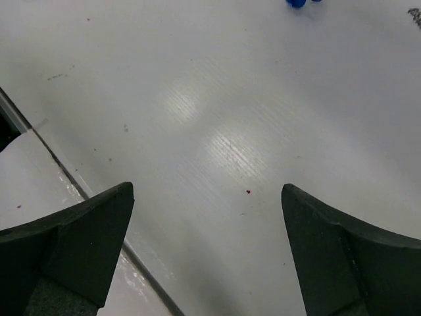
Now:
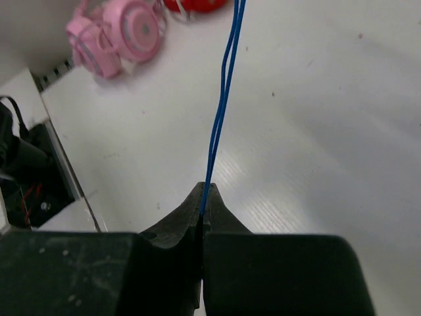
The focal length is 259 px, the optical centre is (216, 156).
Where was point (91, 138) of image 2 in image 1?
[25, 57]
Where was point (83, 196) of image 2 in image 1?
[30, 128]
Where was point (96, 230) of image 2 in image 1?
[55, 163]
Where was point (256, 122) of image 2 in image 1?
[230, 21]
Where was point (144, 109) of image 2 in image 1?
[89, 15]
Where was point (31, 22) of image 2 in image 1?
out of view
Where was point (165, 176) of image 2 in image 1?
[129, 94]
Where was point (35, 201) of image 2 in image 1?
out of view
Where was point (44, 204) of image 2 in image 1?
out of view
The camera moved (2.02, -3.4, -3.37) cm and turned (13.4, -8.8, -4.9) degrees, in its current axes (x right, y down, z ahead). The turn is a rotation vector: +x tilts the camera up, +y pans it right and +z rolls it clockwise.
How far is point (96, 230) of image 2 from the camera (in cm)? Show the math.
In image 1: (55, 163)
Lens distortion: small
With the camera's turn undone = (55, 163) rotated by (-13.4, 8.8, 4.9) degrees = (100, 210)
Parallax in y = 210 − 230 = -20 px
Pixels from centre = 210 − 156 = 54 px
Depth = (focal length × move down − pixels from centre × move ahead) / parallax = (259 × (-3.4) − 54 × (-3.37)) / (-20) = (-880.6 − (-181.98)) / (-20) = -698.62 / (-20) = 34.9 cm
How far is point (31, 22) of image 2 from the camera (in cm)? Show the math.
In image 1: out of view, so can't triangulate
Estimated depth ≈ 52.5 cm
